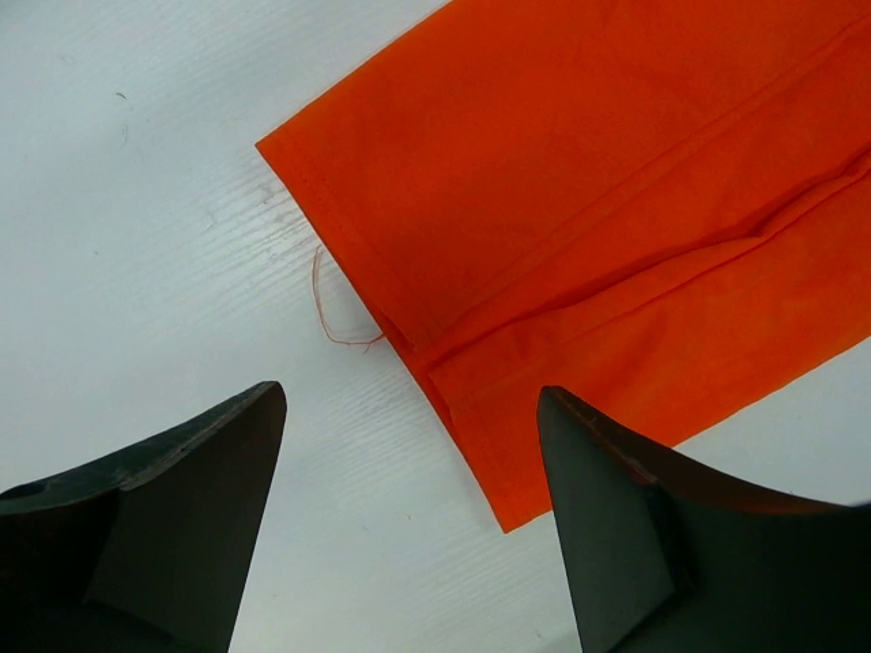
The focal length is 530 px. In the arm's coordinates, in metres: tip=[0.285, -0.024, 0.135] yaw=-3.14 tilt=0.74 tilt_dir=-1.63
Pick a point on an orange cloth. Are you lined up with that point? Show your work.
Orange cloth: at (600, 197)
Spot straight below the gripper: (405, 335)
Offset right in the image: about 0.092 m
Offset up in the image: about 0.067 m
Image right, in the arm's axes = (cos(yaw), sin(yaw)) = (cos(-3.14), sin(-3.14)) = (-1.000, -0.002)
Image up, in the arm's axes = (-sin(yaw), cos(yaw)) = (0.002, -1.000)
Move = offset right * image right + offset up * image up = 0.092 * (-1.000, -0.002) + 0.067 * (0.002, -1.000) = (-0.092, -0.067) m
Goal = tip + move = (0.285, -0.024) + (-0.092, -0.067) = (0.193, -0.091) m
Distance to move = sqrt((-0.092)^2 + (-0.067)^2) = 0.114 m
Lined up (within 0.02 m)? 0.114 >= 0.02, so no
